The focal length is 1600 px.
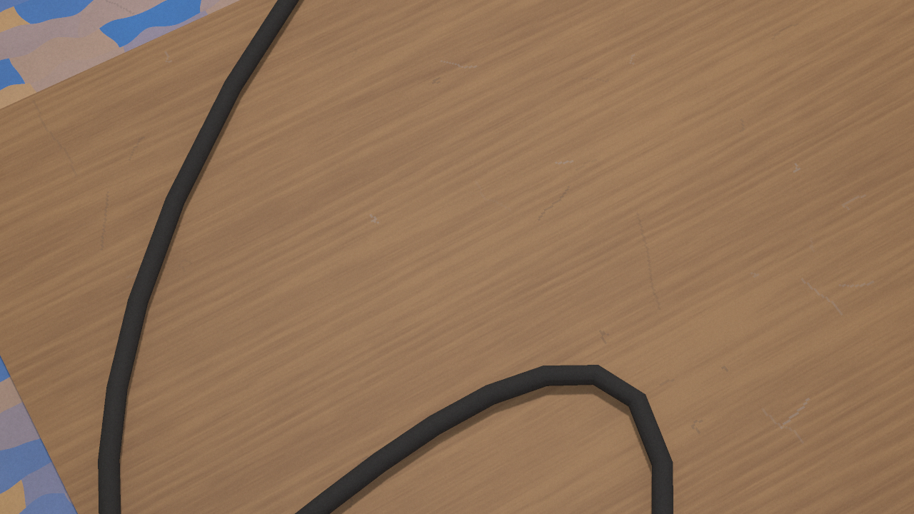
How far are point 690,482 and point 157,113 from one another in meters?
0.168

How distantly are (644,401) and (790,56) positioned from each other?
11.1 centimetres

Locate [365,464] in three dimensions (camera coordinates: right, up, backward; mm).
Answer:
(-21, -48, -370)

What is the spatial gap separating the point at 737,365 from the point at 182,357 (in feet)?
0.441

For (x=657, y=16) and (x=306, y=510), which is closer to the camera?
(x=306, y=510)

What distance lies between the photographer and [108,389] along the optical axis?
379 millimetres

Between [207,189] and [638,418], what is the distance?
12.5cm

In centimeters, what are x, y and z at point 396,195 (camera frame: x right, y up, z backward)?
(-1.5, 1.6, -40.8)

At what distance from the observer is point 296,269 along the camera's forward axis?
0.398 metres

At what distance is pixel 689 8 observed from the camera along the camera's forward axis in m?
0.436

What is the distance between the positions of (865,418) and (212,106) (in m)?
0.182

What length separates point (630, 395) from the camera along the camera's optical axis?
37.8 cm

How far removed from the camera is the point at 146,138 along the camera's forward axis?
0.416m

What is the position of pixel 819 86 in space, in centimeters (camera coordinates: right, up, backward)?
(9.6, 4.5, -42.4)

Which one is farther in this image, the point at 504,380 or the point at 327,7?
the point at 327,7

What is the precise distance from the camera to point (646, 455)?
1.233ft

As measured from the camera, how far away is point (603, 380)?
0.380m

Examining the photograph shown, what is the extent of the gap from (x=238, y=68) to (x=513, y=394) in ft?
0.382

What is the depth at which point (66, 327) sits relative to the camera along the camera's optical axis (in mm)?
391

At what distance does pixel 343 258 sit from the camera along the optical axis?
1.312 ft
